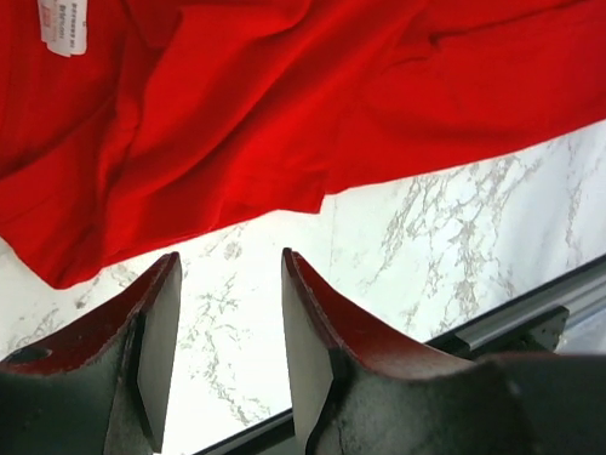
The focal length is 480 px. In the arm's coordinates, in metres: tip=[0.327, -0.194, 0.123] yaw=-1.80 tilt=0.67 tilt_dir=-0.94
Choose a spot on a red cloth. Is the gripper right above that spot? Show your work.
Red cloth: at (284, 56)
Spot straight below the gripper: (143, 178)
Error right in the picture ≈ 0.076 m
Error up in the picture ≈ 0.050 m
Picture right, in the arm's axes = (cos(yaw), sin(yaw)) = (cos(-1.80), sin(-1.80)) = (-0.227, -0.974)
Picture up, in the arm's axes = (-sin(yaw), cos(yaw)) = (0.974, -0.227)
Move = error right × picture right + error up × picture up = 0.076 × (-0.227, -0.974) + 0.050 × (0.974, -0.227) = (0.031, -0.085) m
New position = tip + move = (0.327, -0.194) + (0.031, -0.085) = (0.358, -0.279) m
Distance to move = √(0.031² + (-0.085)²) = 0.090 m
Lined up (within 0.02 m)? 0.090 ≥ 0.02, so no
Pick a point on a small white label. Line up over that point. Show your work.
Small white label: at (61, 4)
Spot straight below the gripper: (143, 178)
Error right in the picture ≈ -0.027 m
Error up in the picture ≈ 0.075 m
Picture right, in the arm's axes = (cos(yaw), sin(yaw)) = (cos(-1.80), sin(-1.80)) = (-0.227, -0.974)
Picture up, in the arm's axes = (-sin(yaw), cos(yaw)) = (0.974, -0.227)
Move = error right × picture right + error up × picture up = -0.027 × (-0.227, -0.974) + 0.075 × (0.974, -0.227) = (0.079, 0.009) m
New position = tip + move = (0.327, -0.194) + (0.079, 0.009) = (0.406, -0.185) m
Distance to move = √(0.079² + 0.009²) = 0.080 m
Lined up before the move (within 0.02 m)? 0.080 ≥ 0.02, so no
